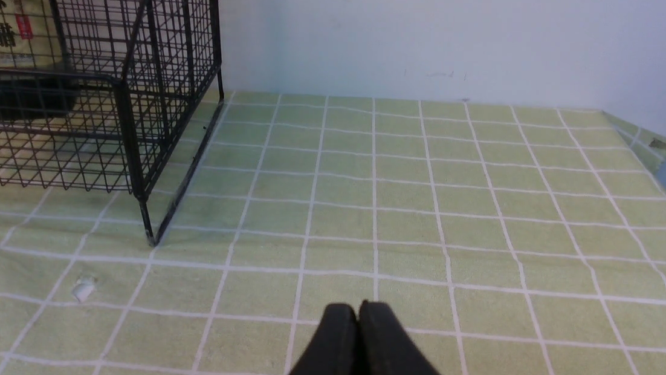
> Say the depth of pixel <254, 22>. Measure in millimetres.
545mm
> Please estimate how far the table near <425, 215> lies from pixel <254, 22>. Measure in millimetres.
264mm
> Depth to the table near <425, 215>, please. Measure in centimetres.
43.1cm
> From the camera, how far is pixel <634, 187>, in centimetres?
47.8cm
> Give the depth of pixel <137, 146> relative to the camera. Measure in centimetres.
34.9cm
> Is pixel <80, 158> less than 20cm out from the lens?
No
